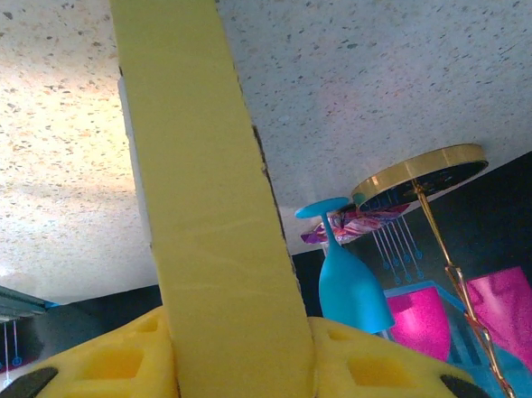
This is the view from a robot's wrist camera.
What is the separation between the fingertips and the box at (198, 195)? around 40 mm
